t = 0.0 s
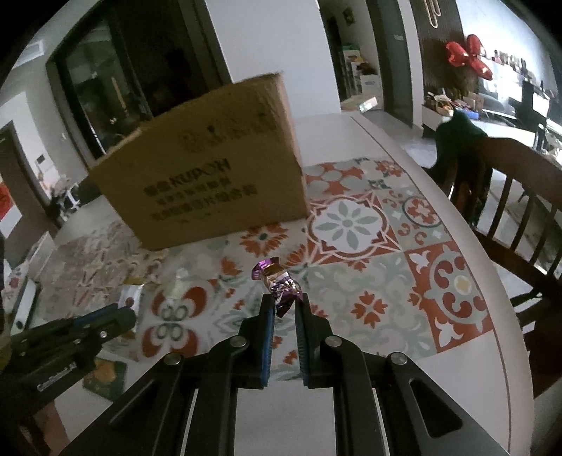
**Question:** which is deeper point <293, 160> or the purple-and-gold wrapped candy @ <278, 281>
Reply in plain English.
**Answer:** My answer is point <293, 160>.

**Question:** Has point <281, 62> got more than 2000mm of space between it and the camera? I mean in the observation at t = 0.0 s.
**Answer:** no

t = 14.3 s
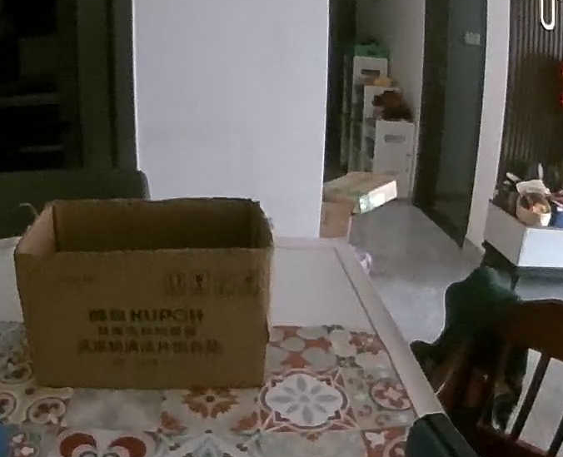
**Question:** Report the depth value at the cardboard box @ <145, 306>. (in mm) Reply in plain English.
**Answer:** 438mm.

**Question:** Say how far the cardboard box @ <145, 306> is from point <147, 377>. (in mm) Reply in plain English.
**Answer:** About 81mm, straight-line.

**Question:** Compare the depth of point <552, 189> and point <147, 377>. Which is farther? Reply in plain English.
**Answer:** Point <552, 189> is farther.

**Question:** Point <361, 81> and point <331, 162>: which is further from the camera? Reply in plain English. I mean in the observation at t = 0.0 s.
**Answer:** Point <361, 81>.

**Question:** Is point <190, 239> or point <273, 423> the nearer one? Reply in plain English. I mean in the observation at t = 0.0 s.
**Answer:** It's point <273, 423>.

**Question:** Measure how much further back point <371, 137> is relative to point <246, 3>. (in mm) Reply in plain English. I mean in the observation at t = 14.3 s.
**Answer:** 2355mm behind.

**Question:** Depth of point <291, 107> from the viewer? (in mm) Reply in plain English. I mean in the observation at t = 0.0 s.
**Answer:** Point <291, 107> sits about 1143mm away.

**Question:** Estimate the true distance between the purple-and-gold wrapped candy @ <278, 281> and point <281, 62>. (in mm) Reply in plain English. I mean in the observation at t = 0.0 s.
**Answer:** Around 1322mm.

